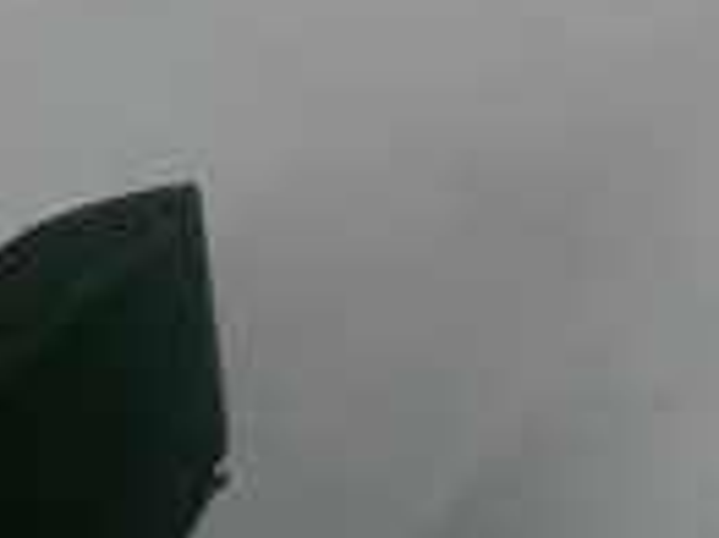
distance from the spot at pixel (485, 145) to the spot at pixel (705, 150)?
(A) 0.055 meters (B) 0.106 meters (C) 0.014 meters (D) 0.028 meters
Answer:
D
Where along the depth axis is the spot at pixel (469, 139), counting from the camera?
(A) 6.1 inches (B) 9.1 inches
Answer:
A
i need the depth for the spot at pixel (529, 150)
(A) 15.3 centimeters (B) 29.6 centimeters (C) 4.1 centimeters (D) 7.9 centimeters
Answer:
A
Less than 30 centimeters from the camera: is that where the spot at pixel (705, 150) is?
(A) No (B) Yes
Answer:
B
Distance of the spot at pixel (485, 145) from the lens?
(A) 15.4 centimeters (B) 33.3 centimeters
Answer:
A
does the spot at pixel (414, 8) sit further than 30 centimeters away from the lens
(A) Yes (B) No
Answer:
B
